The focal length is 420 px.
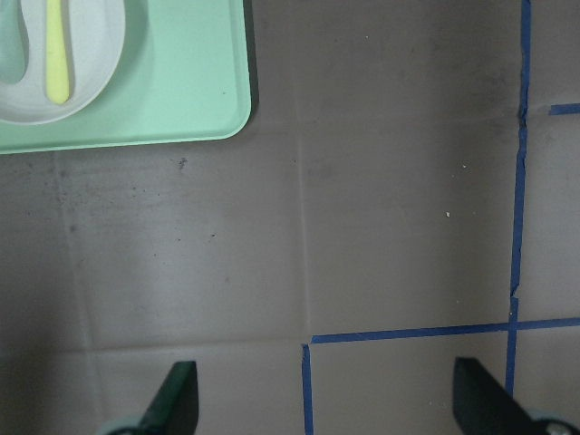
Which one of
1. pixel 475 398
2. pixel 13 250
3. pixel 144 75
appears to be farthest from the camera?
pixel 13 250

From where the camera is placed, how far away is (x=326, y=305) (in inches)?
18.46

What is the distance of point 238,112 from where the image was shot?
16.69 inches

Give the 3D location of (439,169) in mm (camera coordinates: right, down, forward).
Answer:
(155, -52, 440)

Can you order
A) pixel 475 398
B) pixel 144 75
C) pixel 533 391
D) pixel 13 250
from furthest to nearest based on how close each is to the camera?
pixel 533 391 > pixel 13 250 > pixel 144 75 > pixel 475 398

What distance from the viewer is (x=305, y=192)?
1.453ft

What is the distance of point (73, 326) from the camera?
0.467m

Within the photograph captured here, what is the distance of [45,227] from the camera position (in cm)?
44.4

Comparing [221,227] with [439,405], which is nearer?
[221,227]

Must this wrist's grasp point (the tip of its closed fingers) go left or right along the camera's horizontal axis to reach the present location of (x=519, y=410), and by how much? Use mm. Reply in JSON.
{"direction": "right", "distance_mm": 49}

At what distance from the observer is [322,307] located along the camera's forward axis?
1.540 ft

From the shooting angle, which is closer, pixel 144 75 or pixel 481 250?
pixel 144 75

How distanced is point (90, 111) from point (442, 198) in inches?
14.69

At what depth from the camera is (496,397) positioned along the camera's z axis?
4.63 inches

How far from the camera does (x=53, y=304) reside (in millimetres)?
461

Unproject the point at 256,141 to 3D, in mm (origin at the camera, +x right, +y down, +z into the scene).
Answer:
(-35, -79, 431)

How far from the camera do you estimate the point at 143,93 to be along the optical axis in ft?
1.374

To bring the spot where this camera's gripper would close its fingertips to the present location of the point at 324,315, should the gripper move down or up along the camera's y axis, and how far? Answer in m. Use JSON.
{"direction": "down", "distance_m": 0.051}

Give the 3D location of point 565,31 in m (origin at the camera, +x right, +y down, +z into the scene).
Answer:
(0.271, -0.186, 0.413)

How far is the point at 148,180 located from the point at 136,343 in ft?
0.605

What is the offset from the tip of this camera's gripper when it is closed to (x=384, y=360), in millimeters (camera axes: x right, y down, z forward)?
(95, 105, 324)

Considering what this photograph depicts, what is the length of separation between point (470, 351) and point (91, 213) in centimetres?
44.7

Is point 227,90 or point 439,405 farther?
point 439,405

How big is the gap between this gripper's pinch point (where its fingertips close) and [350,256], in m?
0.302

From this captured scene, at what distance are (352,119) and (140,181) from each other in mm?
228

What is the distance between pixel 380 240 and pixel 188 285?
0.705ft

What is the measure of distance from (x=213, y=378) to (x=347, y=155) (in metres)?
0.294
